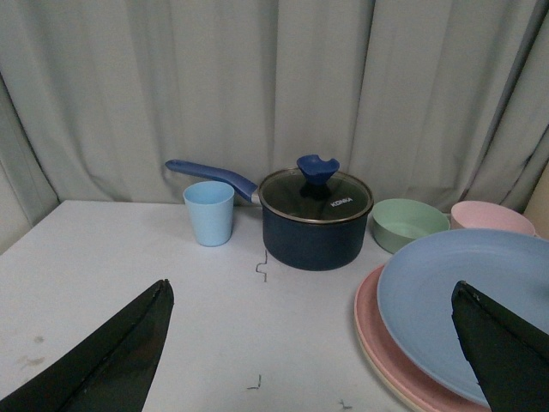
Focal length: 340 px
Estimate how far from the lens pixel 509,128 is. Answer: 52.8 centimeters.
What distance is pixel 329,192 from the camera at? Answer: 50.7 centimeters.
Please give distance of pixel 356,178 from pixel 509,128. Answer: 24.9 centimeters.
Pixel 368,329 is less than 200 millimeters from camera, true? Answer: Nope.
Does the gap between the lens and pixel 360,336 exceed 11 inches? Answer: Yep.
